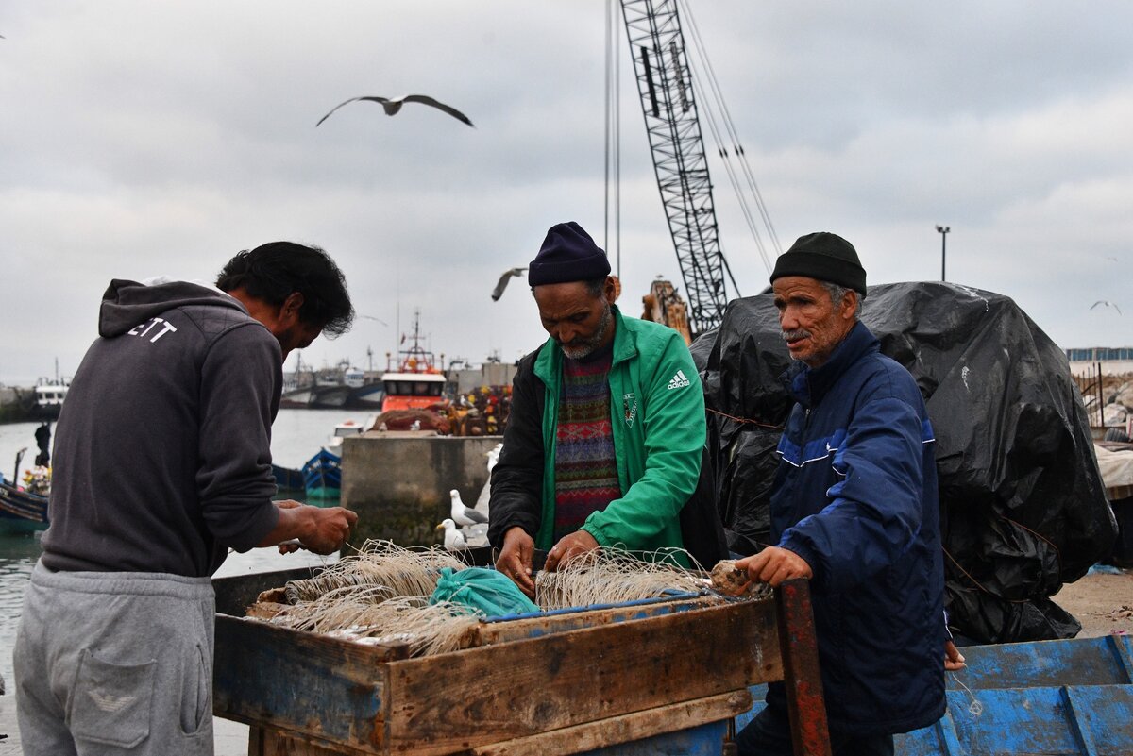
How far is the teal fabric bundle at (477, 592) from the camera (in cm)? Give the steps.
Edges: (436, 583), (538, 607)
Physical span ≈ 25.8 cm
Apparent span = √((538 − 436)² + (607 − 583)²) = 105 px
Focal length ≈ 1070 px
Distance = focal length × physical span / apparent span = 1070 × 25.8 / 105 = 262.9 cm
